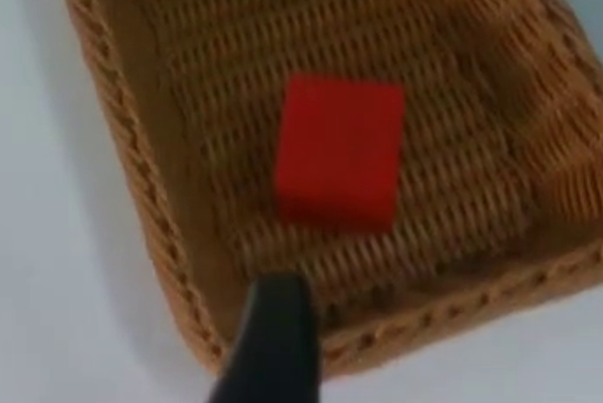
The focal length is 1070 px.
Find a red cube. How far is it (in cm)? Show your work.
Location: (340, 127)
Edges: (331, 228), (346, 79)
Apparent size = sqrt((346 - 331)**2 + (228 - 79)**2) = 150 px
Actual size ~ 6.4 cm
Depth = focal length * actual size / apparent size = 1070 * 6.4 / 150 = 45.7 cm
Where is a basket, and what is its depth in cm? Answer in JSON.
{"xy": [531, 201], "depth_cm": 46.9}
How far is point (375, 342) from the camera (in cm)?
39.3
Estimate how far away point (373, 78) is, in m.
0.505
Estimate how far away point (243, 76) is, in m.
0.509
